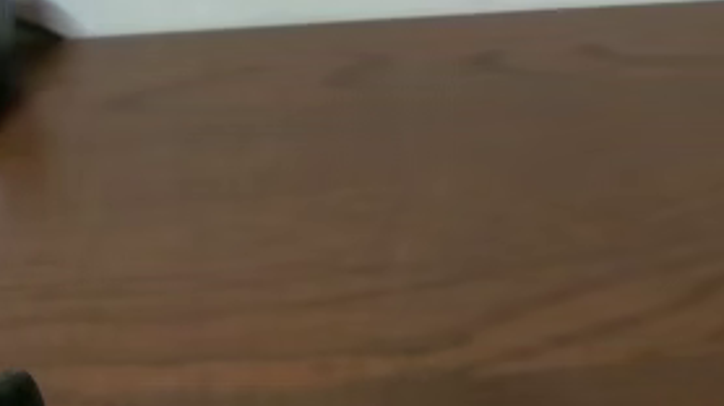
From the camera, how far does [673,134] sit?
0.46m

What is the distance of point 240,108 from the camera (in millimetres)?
524

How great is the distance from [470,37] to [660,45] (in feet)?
0.43

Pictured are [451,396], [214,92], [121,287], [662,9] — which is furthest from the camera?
[662,9]

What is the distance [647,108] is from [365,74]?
0.18 metres

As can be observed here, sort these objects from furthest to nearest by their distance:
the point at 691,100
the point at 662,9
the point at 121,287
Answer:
the point at 662,9
the point at 691,100
the point at 121,287

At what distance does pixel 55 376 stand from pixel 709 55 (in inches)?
16.70

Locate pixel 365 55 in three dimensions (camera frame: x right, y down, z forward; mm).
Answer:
(4, -100, 570)

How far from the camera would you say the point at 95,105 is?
0.54 meters

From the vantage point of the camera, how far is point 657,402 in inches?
12.14

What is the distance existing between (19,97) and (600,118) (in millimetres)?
364

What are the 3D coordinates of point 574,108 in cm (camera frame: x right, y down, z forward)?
(12.7, -5.7, 49.0)

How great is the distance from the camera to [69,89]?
56.3 cm

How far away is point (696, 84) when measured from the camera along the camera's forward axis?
502 millimetres

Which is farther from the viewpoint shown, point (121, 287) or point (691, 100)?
point (691, 100)

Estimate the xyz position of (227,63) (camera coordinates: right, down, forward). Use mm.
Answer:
(-88, -95, 578)

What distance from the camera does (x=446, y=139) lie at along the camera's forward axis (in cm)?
47.5

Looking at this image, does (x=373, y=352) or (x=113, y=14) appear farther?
(x=113, y=14)

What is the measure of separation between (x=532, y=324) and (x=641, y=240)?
0.08 m

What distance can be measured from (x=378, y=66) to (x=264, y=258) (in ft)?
0.67

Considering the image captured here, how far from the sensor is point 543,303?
35.7 centimetres

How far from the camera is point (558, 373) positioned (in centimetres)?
32.4

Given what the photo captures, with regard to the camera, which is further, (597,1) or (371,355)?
(597,1)
